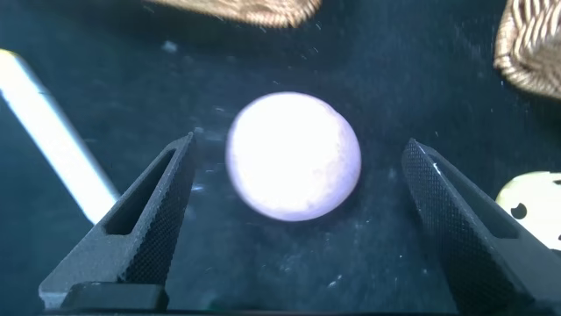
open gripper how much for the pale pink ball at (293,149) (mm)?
66 mm.
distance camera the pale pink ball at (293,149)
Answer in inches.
5.1 in.
